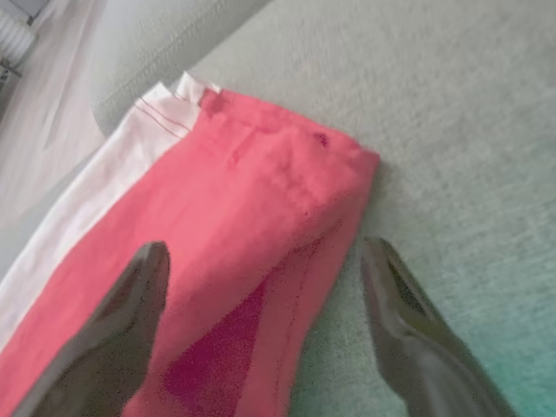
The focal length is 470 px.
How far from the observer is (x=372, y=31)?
0.605 feet

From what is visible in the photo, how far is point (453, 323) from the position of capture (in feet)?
0.359

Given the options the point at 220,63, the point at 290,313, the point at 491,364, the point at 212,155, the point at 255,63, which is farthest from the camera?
the point at 220,63

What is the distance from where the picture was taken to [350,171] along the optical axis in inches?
5.02

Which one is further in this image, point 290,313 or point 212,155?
point 212,155

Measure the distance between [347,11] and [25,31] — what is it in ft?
11.704

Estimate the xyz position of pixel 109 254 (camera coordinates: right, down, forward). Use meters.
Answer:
(-0.069, 0.019, 0.192)

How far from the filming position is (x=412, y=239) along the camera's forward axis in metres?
0.126

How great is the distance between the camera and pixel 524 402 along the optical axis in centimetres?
9.4

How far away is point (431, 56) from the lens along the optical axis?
0.155m

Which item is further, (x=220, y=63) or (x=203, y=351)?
(x=220, y=63)

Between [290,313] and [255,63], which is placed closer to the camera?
[290,313]

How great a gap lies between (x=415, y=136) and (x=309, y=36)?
0.097 metres

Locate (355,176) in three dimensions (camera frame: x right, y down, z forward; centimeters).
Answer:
(2.1, -0.9, 12.9)

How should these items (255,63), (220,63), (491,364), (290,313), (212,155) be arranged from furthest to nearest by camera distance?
(220,63), (255,63), (212,155), (290,313), (491,364)

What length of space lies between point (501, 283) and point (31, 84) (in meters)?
2.914

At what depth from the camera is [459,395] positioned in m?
0.069

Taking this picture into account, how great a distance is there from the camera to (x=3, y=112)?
8.884 feet

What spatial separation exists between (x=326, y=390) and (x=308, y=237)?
1.56 inches

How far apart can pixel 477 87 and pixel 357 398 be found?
0.091 m

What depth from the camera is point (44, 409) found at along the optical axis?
0.064 metres

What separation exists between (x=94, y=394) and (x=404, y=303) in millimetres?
55

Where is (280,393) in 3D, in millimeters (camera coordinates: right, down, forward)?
(1, 47, 121)
